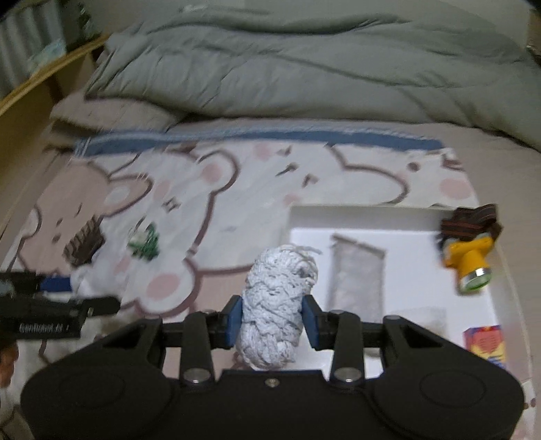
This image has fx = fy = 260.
Does the spot at <153, 253> appear closer to the camera than the spot at <263, 418> in this picture? Answer: nope
How far into the scene is the spot at <190, 63>, counting from the camera? Answer: about 580 mm
The spot at <115, 143> is how far from the camera? Answer: about 556 mm
The spot at <421, 250> is how far from the camera? Answer: about 327 mm
closest to cam between the spot at <478, 327> and the spot at <335, 59>? Answer: the spot at <478, 327>
how far is it the spot at <263, 418> to the spot at <153, 253> Answer: about 367 mm
